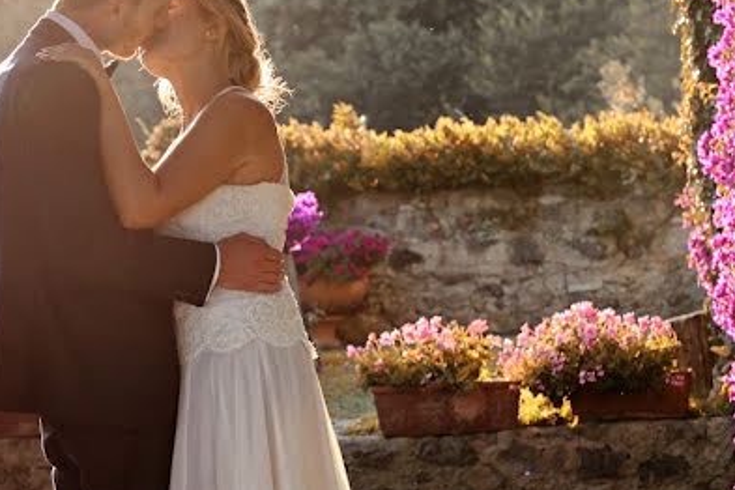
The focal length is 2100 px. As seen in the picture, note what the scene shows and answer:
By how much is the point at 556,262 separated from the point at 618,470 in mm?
5105

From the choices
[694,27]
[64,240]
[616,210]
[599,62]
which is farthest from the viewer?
[599,62]

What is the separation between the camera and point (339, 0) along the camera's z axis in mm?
28933

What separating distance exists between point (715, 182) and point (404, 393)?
2.21 m

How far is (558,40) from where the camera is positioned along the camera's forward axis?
92.7 feet

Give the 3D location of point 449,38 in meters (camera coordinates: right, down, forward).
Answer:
(1.12, -2.81, 28.76)

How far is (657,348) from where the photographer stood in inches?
404

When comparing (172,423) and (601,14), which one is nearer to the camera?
(172,423)

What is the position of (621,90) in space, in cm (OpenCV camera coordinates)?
(298, -181, 2466)

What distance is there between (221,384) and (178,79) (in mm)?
666

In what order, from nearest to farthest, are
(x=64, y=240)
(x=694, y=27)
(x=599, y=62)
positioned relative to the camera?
(x=64, y=240) → (x=694, y=27) → (x=599, y=62)

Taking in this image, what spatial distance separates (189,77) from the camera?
4.51m

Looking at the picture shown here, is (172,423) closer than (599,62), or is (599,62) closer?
(172,423)

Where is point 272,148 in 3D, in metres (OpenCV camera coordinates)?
(-0.20, -0.21, 4.52)

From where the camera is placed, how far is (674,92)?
2749 centimetres

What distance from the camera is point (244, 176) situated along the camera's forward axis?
4.49 metres

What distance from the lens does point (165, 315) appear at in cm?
444

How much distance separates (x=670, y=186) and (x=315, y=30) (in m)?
14.5

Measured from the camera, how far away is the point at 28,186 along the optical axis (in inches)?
168

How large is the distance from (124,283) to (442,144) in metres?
11.1

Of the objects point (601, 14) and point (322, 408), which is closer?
point (322, 408)

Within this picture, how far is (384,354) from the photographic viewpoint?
33.6 feet

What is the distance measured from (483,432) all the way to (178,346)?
232 inches
